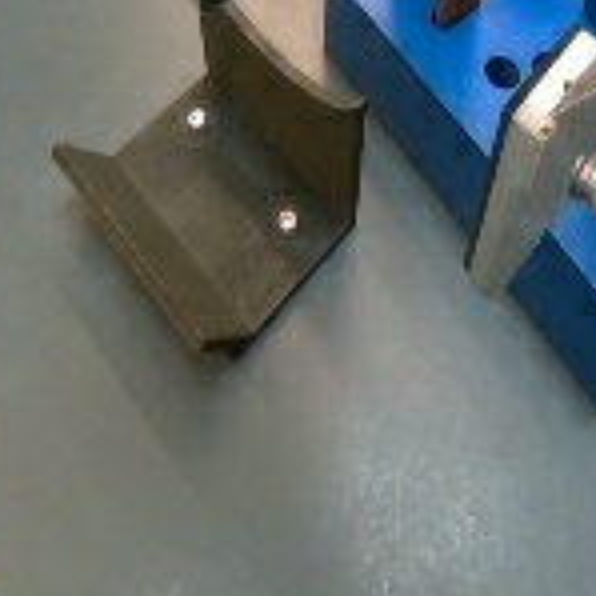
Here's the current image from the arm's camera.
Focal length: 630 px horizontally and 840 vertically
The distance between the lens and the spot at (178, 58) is 0.39 meters.
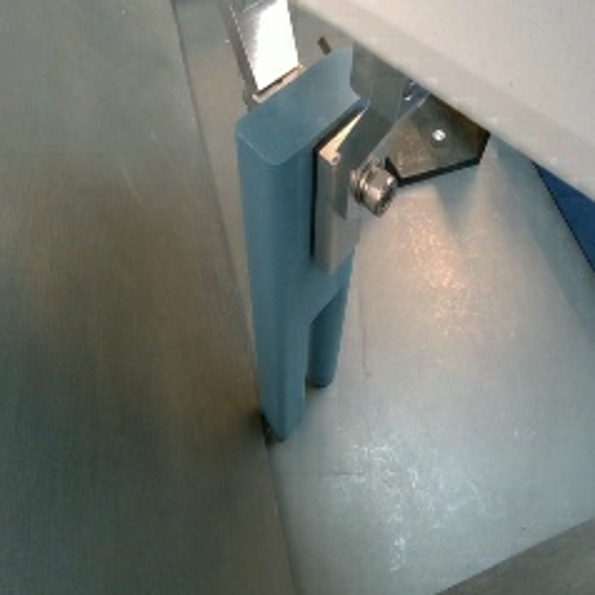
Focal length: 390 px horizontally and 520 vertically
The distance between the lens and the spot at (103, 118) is 0.24 meters.
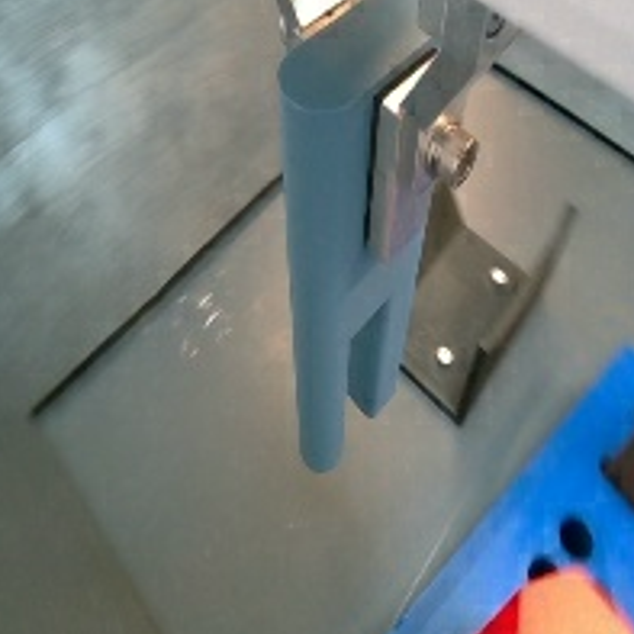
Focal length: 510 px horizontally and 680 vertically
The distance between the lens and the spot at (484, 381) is 0.34 meters.
